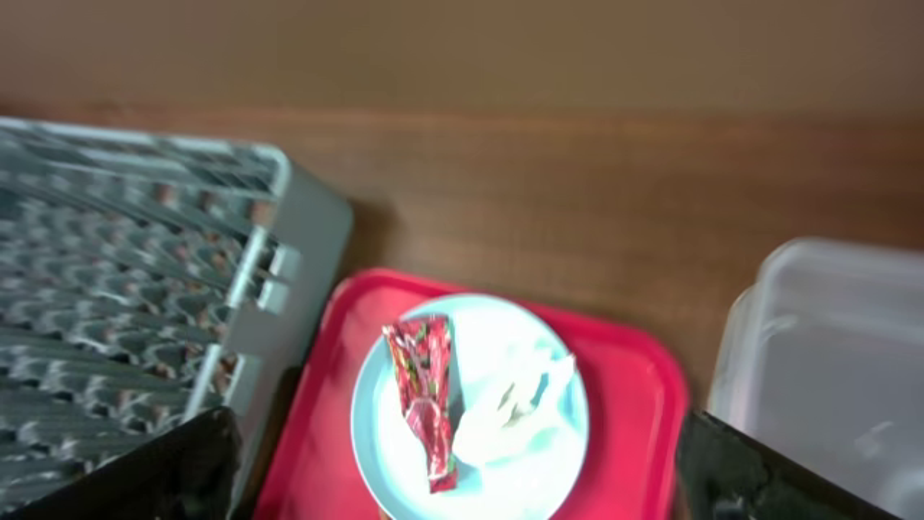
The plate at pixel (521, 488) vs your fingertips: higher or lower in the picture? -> Lower
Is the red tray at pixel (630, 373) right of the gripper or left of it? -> Right
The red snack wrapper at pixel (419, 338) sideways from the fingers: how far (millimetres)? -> 33 mm left
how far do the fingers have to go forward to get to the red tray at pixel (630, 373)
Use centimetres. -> About 21.4 cm
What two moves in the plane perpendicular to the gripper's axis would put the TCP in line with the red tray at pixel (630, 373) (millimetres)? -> 128 mm right and 153 mm down
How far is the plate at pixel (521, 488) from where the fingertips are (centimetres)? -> About 28.5 cm
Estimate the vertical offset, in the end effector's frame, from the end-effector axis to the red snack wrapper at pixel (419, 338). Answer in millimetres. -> 149 mm down
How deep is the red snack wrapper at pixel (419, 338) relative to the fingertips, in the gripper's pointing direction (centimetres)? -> About 25.2 cm
